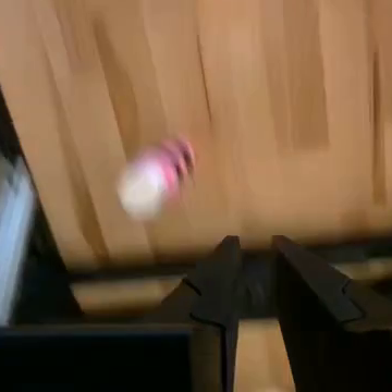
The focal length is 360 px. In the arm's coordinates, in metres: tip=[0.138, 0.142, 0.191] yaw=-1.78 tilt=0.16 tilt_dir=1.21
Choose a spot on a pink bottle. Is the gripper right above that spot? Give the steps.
Pink bottle: at (155, 181)
Spot straight below the gripper: (279, 137)
Offset right in the picture ~ -0.074 m
Offset up in the picture ~ -0.013 m
Picture right, in the arm's axes = (cos(yaw), sin(yaw)) = (cos(-1.78), sin(-1.78)) = (-0.208, -0.978)
Picture up, in the arm's axes = (-sin(yaw), cos(yaw)) = (0.978, -0.208)
Move = offset right * picture right + offset up * picture up = -0.074 * (-0.208, -0.978) + (-0.013) * (0.978, -0.208) = (0.003, 0.075) m
Target = tip + move = (0.138, 0.142) + (0.003, 0.075) = (0.141, 0.217) m
Distance to move = sqrt(0.003**2 + 0.075**2) = 0.075 m
Lined up (within 0.02 m)? 0.075 >= 0.02, so no
